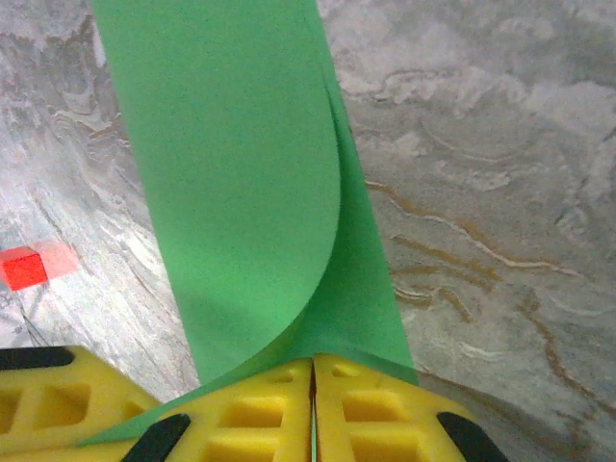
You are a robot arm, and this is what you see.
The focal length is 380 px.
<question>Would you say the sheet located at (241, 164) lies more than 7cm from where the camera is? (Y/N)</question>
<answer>Y.</answer>
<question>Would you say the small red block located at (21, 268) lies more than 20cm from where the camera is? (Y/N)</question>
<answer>Y.</answer>
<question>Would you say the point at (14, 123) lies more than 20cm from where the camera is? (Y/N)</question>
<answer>Y.</answer>
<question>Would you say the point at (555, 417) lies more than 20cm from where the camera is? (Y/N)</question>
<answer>N.</answer>
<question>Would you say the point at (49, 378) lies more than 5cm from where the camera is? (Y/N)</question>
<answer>Y.</answer>
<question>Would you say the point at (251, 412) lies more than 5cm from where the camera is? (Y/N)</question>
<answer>Y.</answer>
